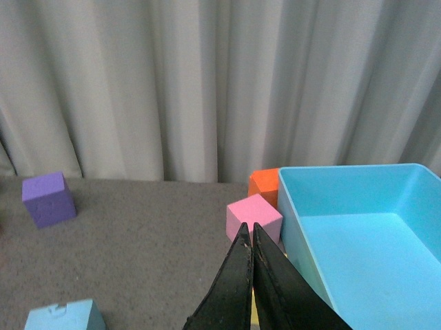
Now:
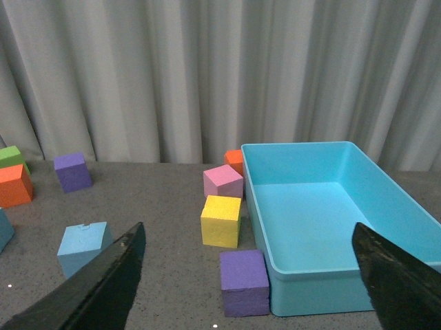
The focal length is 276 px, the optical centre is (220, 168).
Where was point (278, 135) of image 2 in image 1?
[316, 148]
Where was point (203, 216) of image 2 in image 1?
hidden
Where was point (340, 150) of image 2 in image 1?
[406, 175]
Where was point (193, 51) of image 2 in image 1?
[213, 38]
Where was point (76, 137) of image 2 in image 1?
[55, 150]
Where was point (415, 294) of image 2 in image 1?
on the gripper
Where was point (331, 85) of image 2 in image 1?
[388, 86]
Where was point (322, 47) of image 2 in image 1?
[384, 35]
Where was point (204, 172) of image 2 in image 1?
[228, 206]
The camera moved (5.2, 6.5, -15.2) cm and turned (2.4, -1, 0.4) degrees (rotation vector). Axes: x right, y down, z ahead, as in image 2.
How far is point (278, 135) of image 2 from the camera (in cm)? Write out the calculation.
Match in image 1: (316, 148)
Lens distortion: small
With the camera's turn undone = (316, 148) rotated by (-2.4, 1, -0.4) degrees = (321, 159)
Parallax in x = 321 − 278 = 43 px
Pixels from centre = 321 − 220 = 101 px
Depth = (focal length × move right − pixels from centre × move ahead) / parallax = (276 × 5.2 − 101 × (-15.2)) / 43 = (1435.2 − (-1535.2)) / 43 = 2970.4 / 43 = 69.1 cm
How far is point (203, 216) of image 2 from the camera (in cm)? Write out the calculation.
Match in image 1: hidden, so can't triangulate
Estimated depth ≈ 43.0 cm
